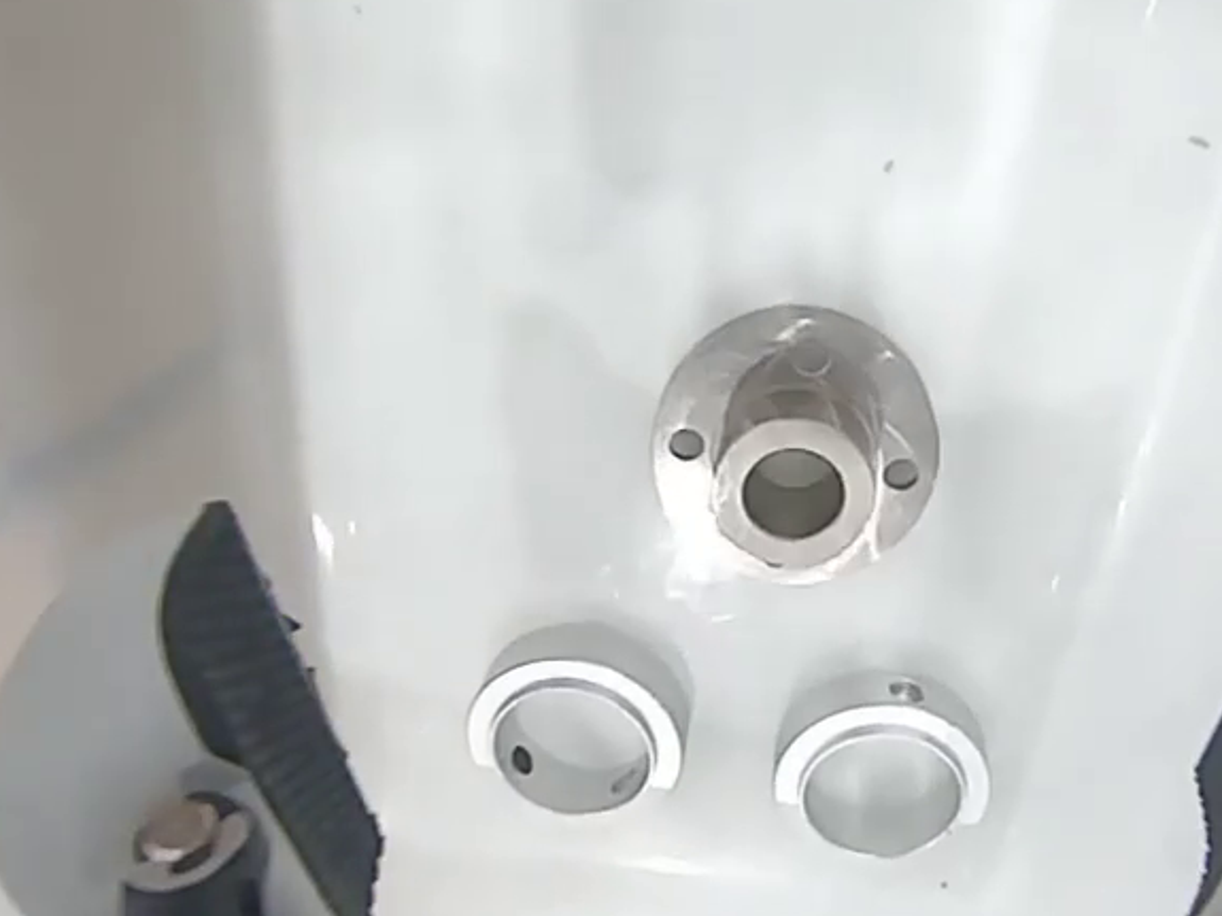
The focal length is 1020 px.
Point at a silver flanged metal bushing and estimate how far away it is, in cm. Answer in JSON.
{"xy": [793, 426], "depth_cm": 18.0}
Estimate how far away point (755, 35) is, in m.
0.172
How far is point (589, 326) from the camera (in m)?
0.196
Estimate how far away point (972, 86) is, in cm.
17.4
